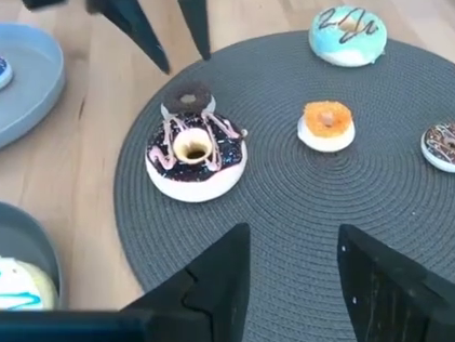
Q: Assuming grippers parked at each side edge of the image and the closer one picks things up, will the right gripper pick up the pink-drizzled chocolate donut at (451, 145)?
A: Yes
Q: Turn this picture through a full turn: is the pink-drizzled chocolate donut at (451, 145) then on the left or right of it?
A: Right
